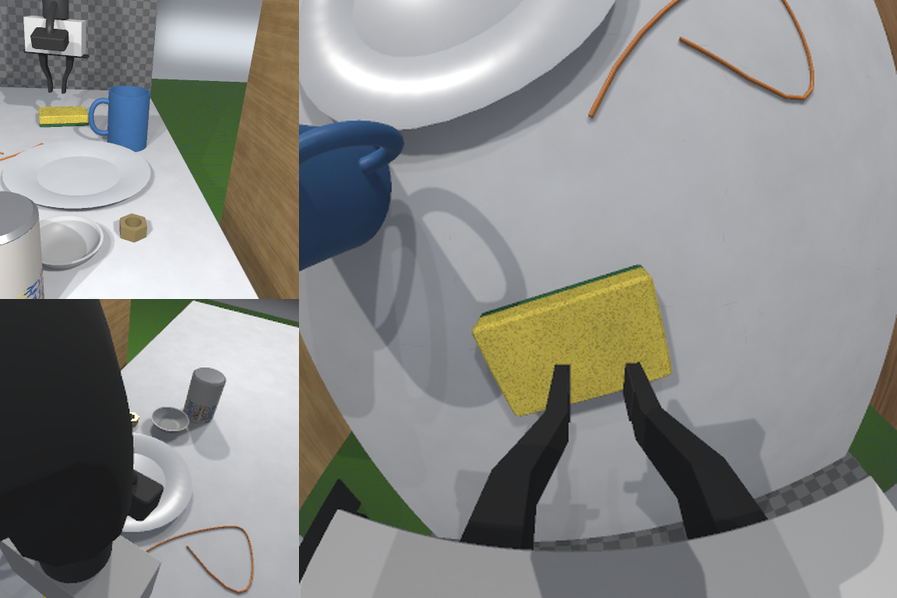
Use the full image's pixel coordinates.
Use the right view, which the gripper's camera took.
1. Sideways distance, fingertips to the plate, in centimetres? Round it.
To line the gripper up with the plate, it needs to move 8 cm to the left.
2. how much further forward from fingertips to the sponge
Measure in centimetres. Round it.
Along the tool axis, the sponge sits beyond the tool tip by 5 cm.
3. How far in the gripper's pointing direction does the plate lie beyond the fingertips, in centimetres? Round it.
Ignoring sideways offset, the plate is ahead of the fingertips along the gripper's axis by 7 cm.
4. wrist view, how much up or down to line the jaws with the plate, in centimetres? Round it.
In the gripper frame, the vertical correction needed to align with the plate is 17 cm up.
